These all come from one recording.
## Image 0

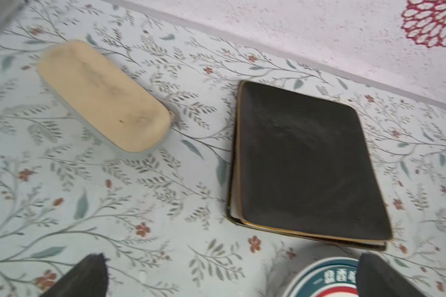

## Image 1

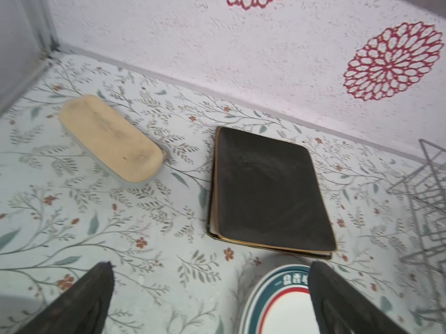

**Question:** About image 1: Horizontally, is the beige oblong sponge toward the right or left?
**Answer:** Left.

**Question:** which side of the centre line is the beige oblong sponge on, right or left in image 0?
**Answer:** Left.

